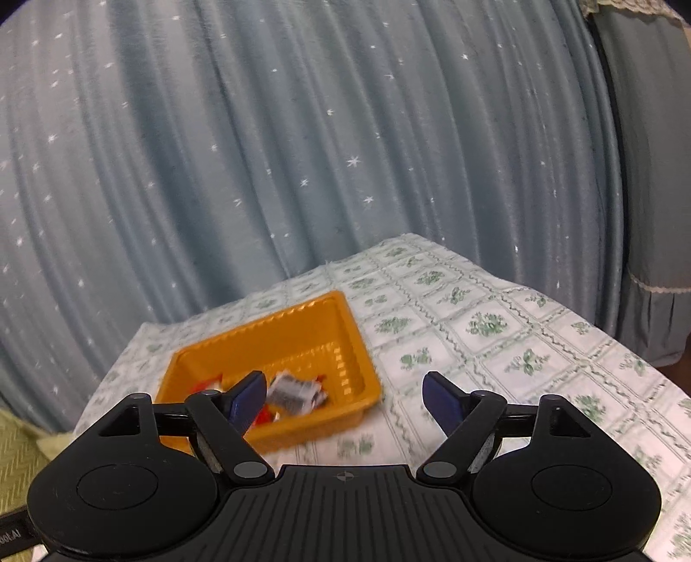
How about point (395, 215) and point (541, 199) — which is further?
point (541, 199)

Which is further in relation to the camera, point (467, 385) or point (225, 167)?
point (225, 167)

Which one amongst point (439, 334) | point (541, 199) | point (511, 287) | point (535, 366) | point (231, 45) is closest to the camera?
point (535, 366)

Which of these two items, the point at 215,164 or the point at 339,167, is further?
the point at 339,167

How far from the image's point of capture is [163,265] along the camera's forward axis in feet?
2.480

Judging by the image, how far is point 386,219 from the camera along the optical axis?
803 millimetres

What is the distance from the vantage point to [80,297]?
713 millimetres

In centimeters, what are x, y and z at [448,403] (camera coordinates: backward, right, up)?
(-10.3, 3.5, -3.6)

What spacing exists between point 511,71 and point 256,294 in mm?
1021

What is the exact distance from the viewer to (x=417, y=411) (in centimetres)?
31.4

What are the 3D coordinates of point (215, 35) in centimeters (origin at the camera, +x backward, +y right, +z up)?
(-53.3, -31.0, 63.1)

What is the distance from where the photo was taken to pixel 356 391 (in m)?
0.362

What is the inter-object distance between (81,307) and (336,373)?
2.747ft

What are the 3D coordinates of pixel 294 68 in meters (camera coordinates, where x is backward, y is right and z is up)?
(-0.650, -0.126, 0.573)

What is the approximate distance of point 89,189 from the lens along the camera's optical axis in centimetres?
61.5

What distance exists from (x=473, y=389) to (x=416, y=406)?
64 mm

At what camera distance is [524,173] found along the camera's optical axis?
34.81 inches

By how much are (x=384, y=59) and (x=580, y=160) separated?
76.1 cm

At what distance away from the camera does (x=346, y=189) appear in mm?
774

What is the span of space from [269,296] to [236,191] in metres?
0.257

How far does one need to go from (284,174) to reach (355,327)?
53.8cm

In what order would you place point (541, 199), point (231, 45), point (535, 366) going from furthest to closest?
point (541, 199) > point (231, 45) > point (535, 366)

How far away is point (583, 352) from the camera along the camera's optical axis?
284 mm
